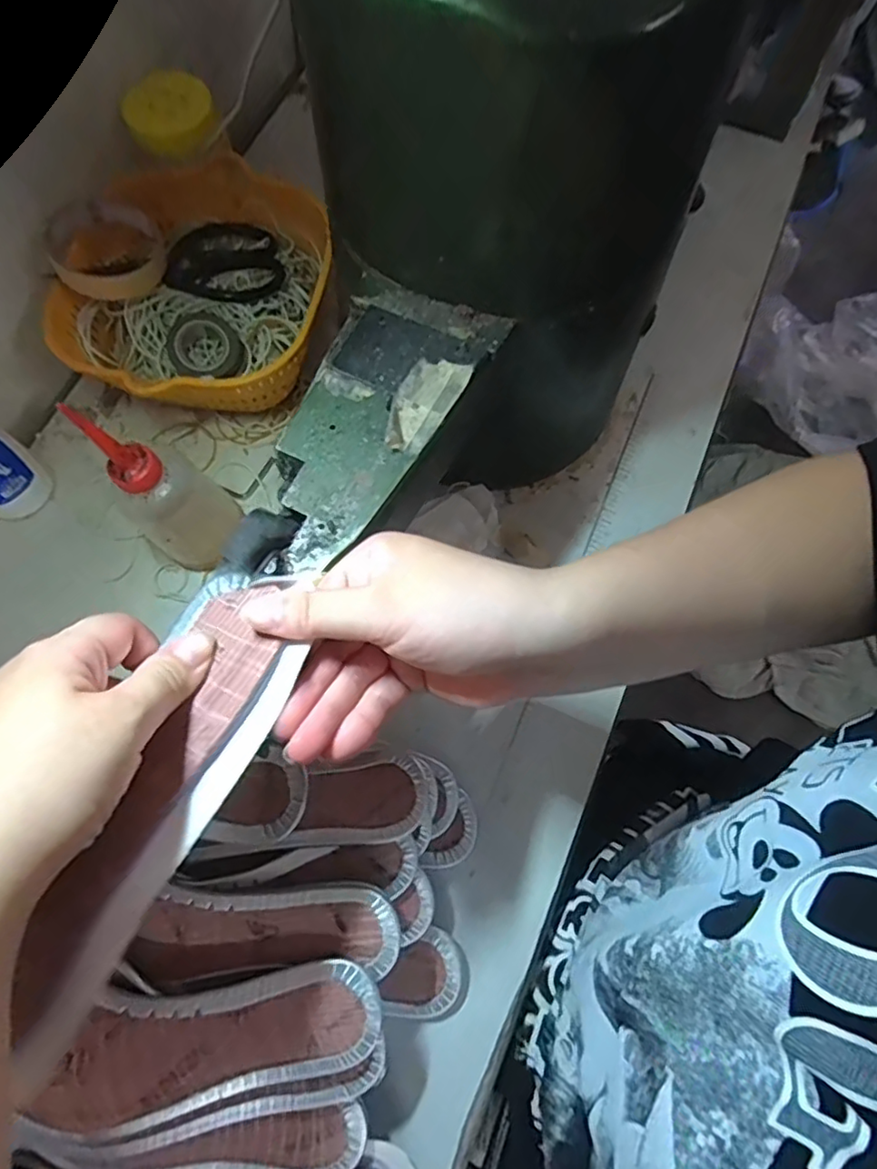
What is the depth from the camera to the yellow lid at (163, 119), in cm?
48.1
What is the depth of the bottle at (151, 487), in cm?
40.9
